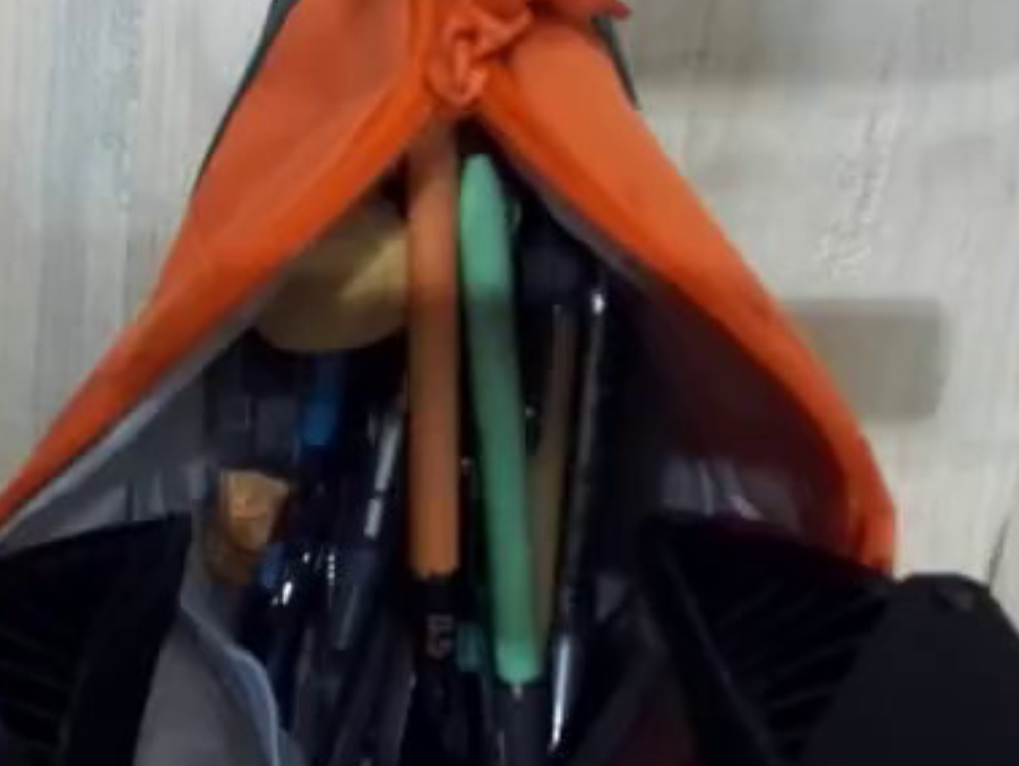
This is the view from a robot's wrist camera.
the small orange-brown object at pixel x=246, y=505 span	2.8 centimeters.
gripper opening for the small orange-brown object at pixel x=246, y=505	1.6 centimeters.
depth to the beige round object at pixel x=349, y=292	20.1 centimeters.
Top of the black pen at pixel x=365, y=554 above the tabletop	3.9 centimeters.
